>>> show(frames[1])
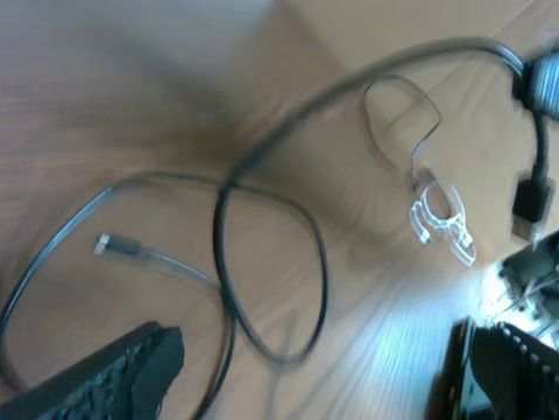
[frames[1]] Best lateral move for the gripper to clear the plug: left.
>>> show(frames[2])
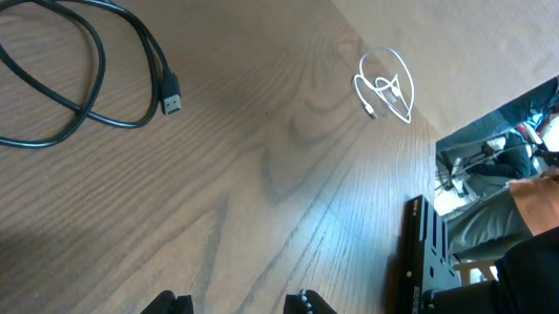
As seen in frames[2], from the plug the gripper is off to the right.
